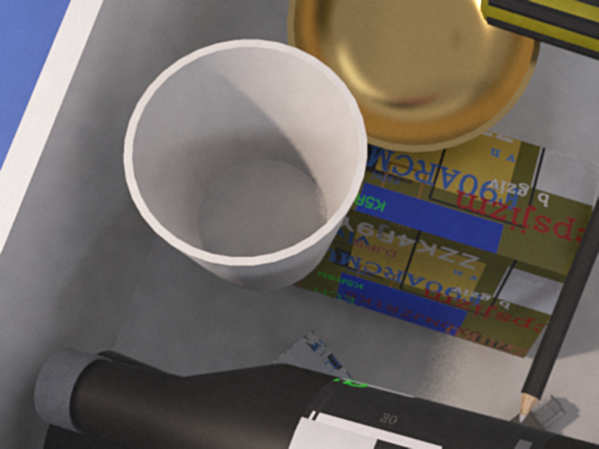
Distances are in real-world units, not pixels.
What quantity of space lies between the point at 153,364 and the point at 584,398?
22.9 cm

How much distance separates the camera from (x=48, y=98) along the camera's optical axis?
1.271 ft

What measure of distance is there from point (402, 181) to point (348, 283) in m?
0.079

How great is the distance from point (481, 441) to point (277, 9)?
365 mm

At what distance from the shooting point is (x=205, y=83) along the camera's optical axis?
1.413 feet

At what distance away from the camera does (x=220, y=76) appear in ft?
1.411

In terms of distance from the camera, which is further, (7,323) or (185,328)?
(185,328)

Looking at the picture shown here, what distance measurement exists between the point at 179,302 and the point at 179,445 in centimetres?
22.2

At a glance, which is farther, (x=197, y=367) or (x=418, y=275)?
(x=197, y=367)

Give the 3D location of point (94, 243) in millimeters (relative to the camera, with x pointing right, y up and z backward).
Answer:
(-91, -9, -483)

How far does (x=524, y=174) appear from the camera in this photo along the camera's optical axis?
0.501 metres

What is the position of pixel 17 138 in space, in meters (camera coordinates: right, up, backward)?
(-0.100, 0.030, -0.384)

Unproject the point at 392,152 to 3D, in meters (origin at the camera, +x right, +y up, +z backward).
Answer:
(0.043, 0.034, -0.503)

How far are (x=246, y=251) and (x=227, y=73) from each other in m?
0.085

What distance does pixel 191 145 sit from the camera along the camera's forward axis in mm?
455

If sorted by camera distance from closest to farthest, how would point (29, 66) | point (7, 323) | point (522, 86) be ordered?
point (7, 323) < point (522, 86) < point (29, 66)

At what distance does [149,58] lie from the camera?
1.573 ft

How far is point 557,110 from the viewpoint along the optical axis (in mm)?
613

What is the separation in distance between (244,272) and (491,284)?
0.147 m

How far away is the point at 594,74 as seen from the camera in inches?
24.33

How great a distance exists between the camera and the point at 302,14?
0.500 m

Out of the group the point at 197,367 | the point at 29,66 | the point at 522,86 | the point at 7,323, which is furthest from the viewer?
the point at 29,66
